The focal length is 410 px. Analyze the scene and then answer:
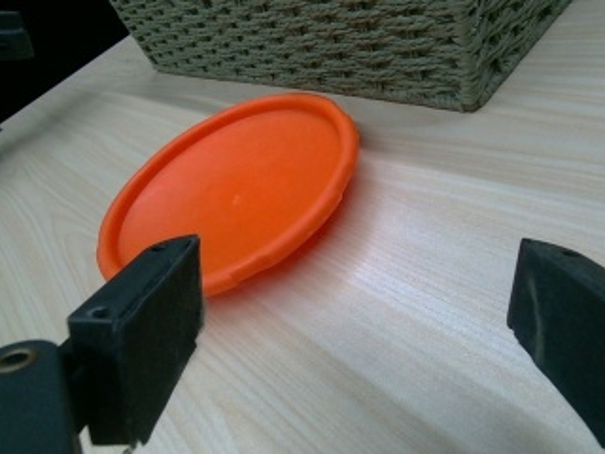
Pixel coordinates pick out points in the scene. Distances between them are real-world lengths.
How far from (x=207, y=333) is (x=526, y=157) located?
159mm

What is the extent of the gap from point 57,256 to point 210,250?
133 millimetres

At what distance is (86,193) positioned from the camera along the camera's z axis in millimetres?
321

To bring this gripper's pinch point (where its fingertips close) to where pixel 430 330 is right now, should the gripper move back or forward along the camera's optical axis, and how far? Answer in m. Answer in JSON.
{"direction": "forward", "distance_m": 0.030}

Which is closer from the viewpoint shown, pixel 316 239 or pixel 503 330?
pixel 503 330

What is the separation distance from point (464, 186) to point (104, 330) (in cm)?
15.8

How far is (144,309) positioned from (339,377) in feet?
0.305

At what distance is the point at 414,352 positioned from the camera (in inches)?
5.46

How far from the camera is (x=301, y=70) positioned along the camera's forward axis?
0.280 metres

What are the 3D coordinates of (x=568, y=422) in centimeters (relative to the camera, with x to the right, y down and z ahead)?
(7.2, 5.3, 10.9)

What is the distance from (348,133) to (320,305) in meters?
0.088

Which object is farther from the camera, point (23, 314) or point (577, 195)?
point (23, 314)

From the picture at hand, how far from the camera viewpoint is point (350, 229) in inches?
7.39

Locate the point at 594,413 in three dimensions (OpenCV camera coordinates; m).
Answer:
(0.050, 0.032, 0.069)

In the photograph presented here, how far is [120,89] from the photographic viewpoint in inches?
18.53

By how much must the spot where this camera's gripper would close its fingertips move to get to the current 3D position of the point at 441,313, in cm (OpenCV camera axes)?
(3.7, 2.4, 3.2)

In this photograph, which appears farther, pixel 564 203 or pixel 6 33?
pixel 6 33

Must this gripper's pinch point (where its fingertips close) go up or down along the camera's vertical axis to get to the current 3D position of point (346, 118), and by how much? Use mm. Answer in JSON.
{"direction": "up", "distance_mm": 63}

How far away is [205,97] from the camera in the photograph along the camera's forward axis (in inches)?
14.18

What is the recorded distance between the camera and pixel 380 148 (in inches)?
8.59

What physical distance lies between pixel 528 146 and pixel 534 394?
0.110 meters

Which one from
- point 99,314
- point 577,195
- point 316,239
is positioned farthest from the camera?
point 316,239

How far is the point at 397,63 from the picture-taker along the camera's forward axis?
8.60 inches

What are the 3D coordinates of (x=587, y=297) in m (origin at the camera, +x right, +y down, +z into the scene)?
(0.050, 0.012, 0.070)

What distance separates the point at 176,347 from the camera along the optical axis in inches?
3.21

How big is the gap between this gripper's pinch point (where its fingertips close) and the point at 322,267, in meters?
0.068

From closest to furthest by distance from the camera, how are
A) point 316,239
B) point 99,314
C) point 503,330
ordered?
point 99,314
point 503,330
point 316,239
